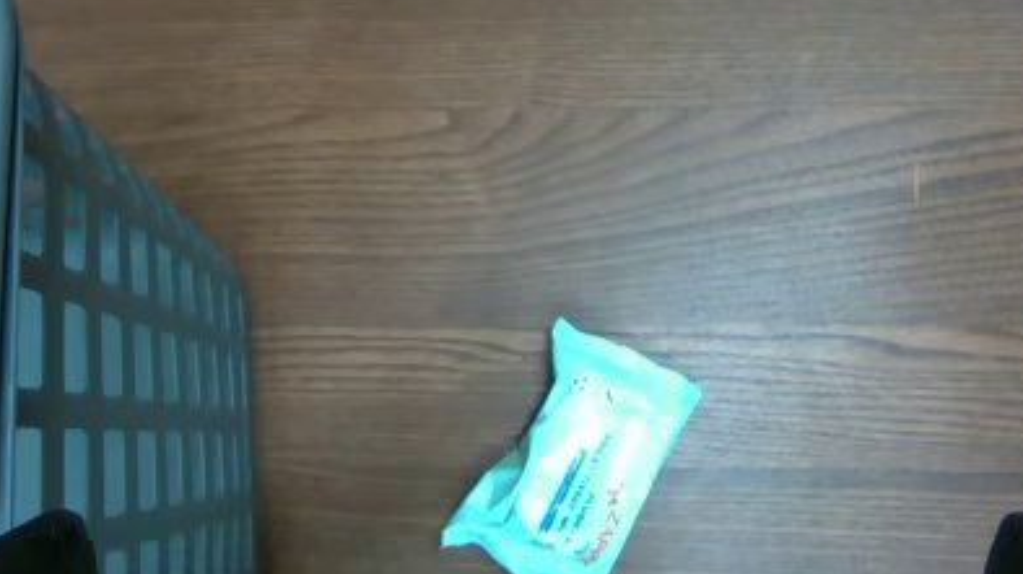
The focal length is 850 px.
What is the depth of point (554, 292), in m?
0.45
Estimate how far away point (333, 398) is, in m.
0.45
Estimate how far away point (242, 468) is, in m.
0.39
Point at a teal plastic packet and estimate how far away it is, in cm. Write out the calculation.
Pixel: (549, 510)
Endpoints: (519, 441), (640, 507)
Span in the image = sqrt((640 - 519)^2 + (507 - 441)^2) = 138 px
Actual span: about 6.6 cm
Depth = focal length * actual span / span in the image = 850 * 6.6 / 138 = 40.7 cm
